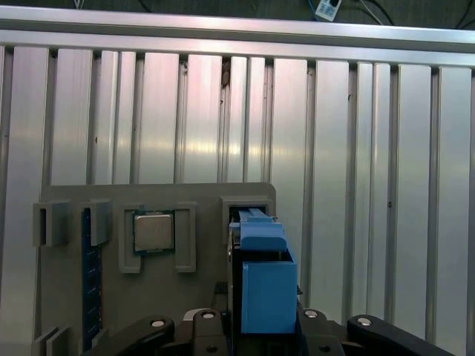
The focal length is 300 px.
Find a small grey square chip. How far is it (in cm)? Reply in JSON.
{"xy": [152, 226], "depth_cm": 25.0}
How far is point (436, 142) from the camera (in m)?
0.280
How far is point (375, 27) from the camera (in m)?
0.278
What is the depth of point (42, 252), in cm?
25.8
